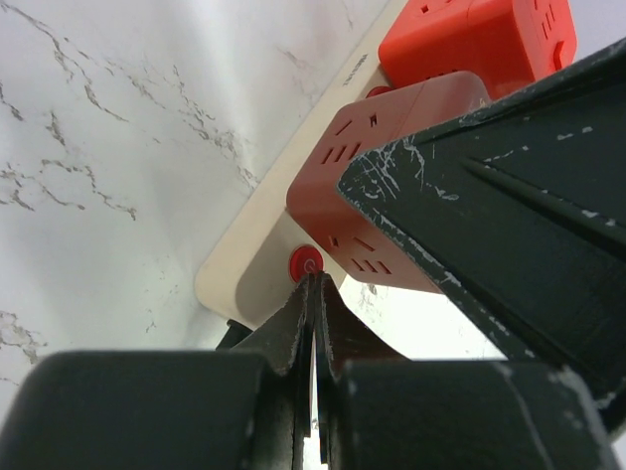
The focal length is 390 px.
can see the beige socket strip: Y.
